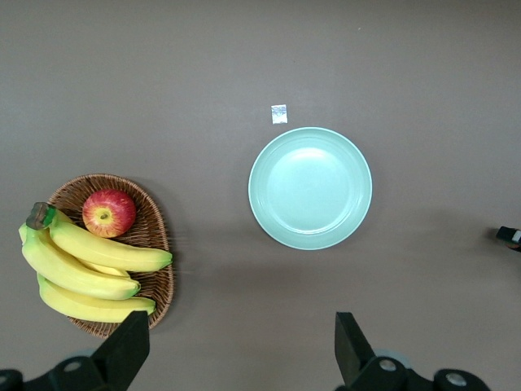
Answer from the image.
In this image, the depth of the plate @ [309, 187] is roughly 521 mm.
The plate @ [309, 187] is roughly 199 mm across.
